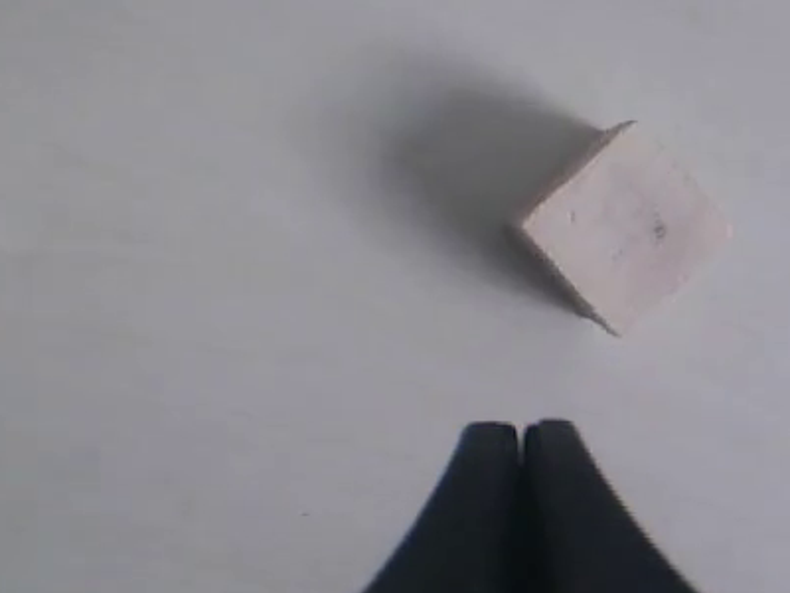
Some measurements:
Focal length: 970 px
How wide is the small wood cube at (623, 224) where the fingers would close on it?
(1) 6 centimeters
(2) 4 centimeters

(2)

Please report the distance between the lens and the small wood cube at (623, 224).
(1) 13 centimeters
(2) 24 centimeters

(2)

